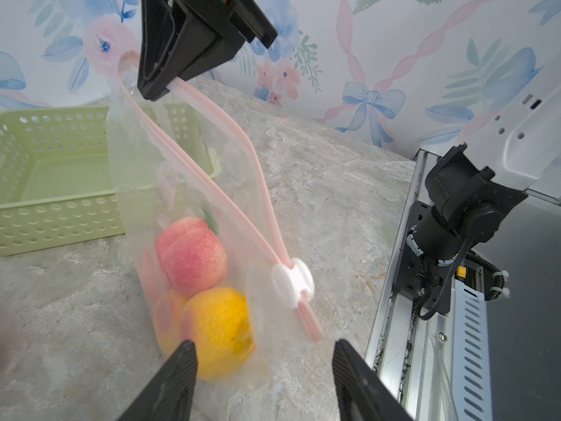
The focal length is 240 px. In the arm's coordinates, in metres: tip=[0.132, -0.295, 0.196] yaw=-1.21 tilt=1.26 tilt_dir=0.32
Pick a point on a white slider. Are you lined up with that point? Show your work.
White slider: at (293, 284)
Going straight down, the gripper lands at: (246, 418)
Offset right in the picture ≈ 0.010 m
Offset up in the picture ≈ 0.021 m
Picture right, in the arm's axes = (cos(yaw), sin(yaw)) = (cos(-1.21), sin(-1.21)) = (0.353, -0.936)
Picture up, in the arm's axes = (-sin(yaw), cos(yaw)) = (0.936, 0.353)
Move = offset right × picture right + offset up × picture up = 0.010 × (0.353, -0.936) + 0.021 × (0.936, 0.353) = (0.023, -0.002) m
Goal = tip + move = (0.132, -0.295) + (0.023, -0.002) = (0.155, -0.297) m
Distance to move = √(0.023² + (-0.002)²) = 0.023 m
Lined up (within 0.02 m)? 0.023 ≥ 0.02, so no
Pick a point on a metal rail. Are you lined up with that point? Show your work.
Metal rail: at (400, 321)
Going straight down, the gripper lands at: (246, 418)
Offset right in the picture ≈ 0.186 m
Offset up in the picture ≈ 0.090 m
Picture right, in the arm's axes = (cos(yaw), sin(yaw)) = (cos(-1.21), sin(-1.21)) = (0.353, -0.936)
Picture up, in the arm's axes = (-sin(yaw), cos(yaw)) = (0.936, 0.353)
Move = offset right × picture right + offset up × picture up = 0.186 × (0.353, -0.936) + 0.090 × (0.936, 0.353) = (0.150, -0.142) m
Goal = tip + move = (0.132, -0.295) + (0.150, -0.142) = (0.282, -0.437) m
Distance to move = √(0.150² + (-0.142)²) = 0.207 m
Lined up (within 0.02 m)? 0.207 ≥ 0.02, so no
